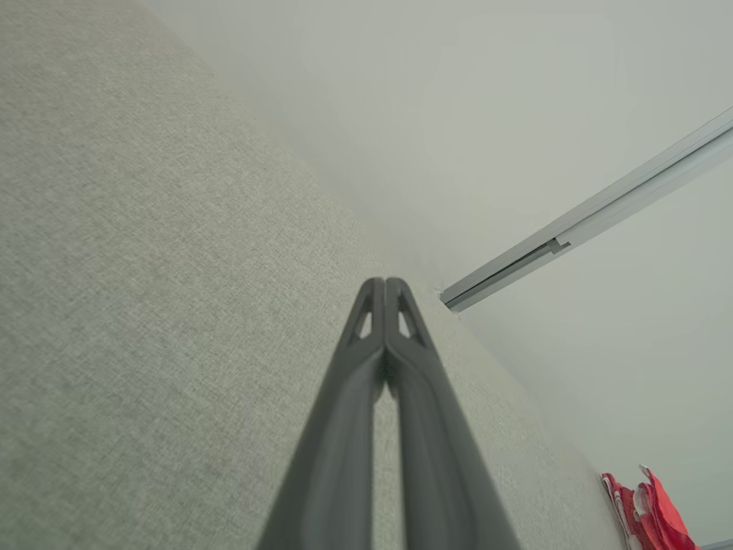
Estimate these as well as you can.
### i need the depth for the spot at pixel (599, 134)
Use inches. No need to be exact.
About 23 in.

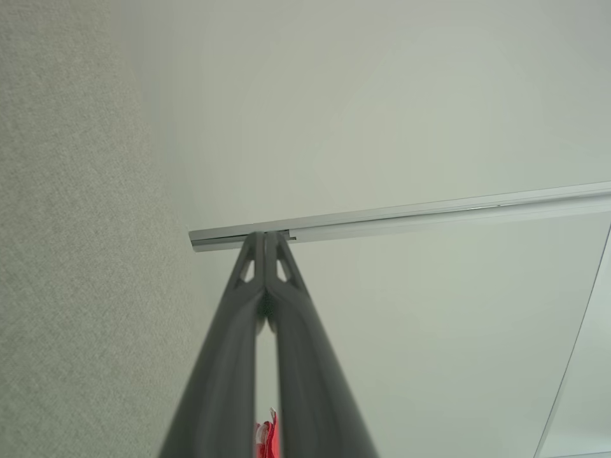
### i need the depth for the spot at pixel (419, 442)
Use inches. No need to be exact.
About 48 in.

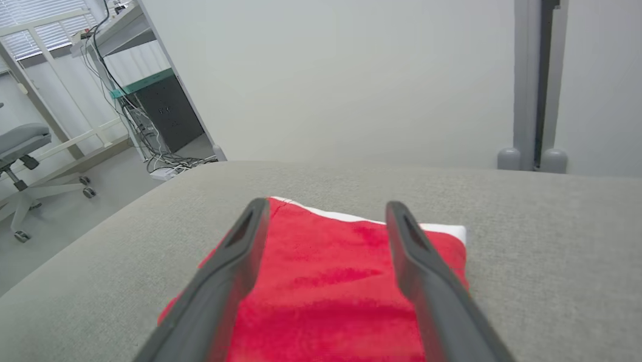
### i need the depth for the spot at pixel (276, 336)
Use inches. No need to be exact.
About 6 in.

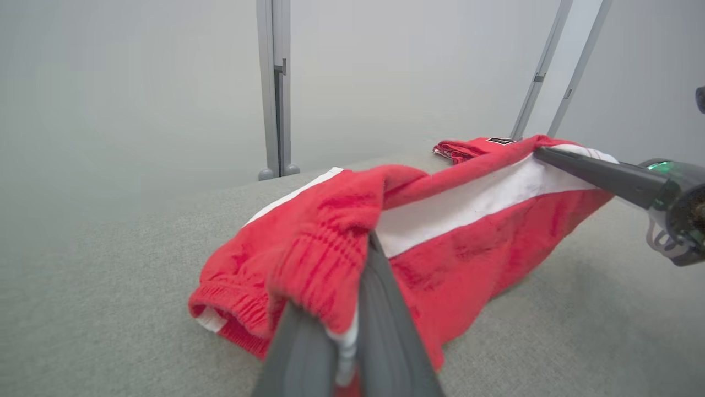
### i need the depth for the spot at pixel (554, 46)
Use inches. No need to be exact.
About 44 in.

